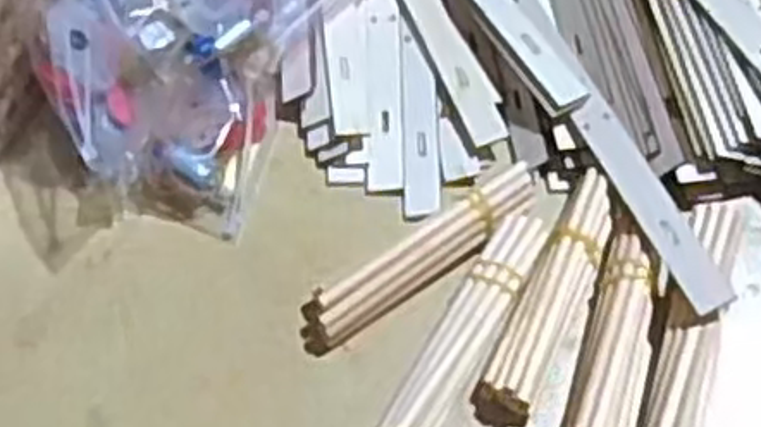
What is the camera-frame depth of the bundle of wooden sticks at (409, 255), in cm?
43.3
